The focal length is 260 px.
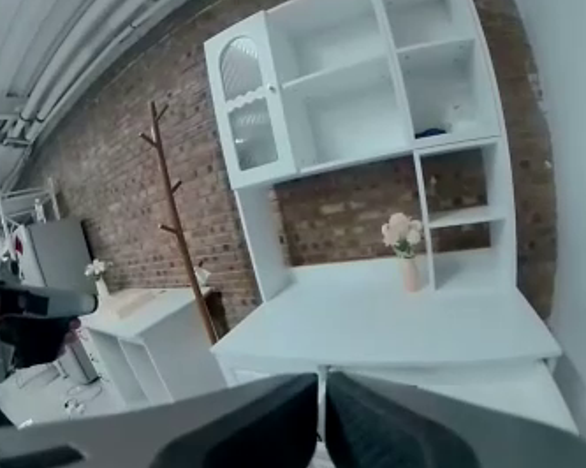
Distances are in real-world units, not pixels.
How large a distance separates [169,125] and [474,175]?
66.96 inches

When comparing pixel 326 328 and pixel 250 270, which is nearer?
pixel 326 328

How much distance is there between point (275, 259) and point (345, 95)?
78.7cm

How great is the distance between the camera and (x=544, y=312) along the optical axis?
901 millimetres

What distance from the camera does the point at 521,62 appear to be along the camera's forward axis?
2.461 feet

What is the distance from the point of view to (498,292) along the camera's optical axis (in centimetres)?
70.5

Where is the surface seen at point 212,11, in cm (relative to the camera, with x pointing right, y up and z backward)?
(-49.2, 127.9, -127.7)

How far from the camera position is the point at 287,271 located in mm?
1324

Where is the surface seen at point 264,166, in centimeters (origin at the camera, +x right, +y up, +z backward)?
(-10.6, 25.1, -97.5)

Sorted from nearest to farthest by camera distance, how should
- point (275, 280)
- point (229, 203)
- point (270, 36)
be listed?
1. point (270, 36)
2. point (275, 280)
3. point (229, 203)

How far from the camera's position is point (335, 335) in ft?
2.486

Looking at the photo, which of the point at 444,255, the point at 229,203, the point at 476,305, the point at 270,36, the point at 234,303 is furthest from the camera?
the point at 234,303

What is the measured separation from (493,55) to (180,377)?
84.14 inches

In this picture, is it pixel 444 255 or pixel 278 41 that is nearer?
pixel 278 41

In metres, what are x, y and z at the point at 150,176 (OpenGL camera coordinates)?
(-0.987, 0.397, -1.739)

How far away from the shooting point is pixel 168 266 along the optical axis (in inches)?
73.13

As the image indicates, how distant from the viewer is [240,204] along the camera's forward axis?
1.081 m

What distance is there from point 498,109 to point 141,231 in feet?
7.243

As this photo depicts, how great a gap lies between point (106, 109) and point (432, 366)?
2587mm

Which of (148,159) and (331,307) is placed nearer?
(331,307)

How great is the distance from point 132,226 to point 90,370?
154.0 centimetres

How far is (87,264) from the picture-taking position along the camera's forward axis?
2.248 m

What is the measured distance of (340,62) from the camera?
1002 mm
